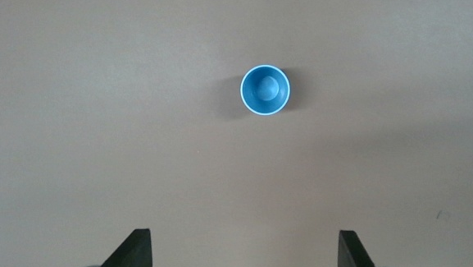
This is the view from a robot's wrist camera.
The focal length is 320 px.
quick check: the blue cup left or right of the tool tip
Answer: Right
Report the distance the blue cup lies ahead of the fingertips along the gripper's heading.
Answer: Approximately 42.0 centimeters
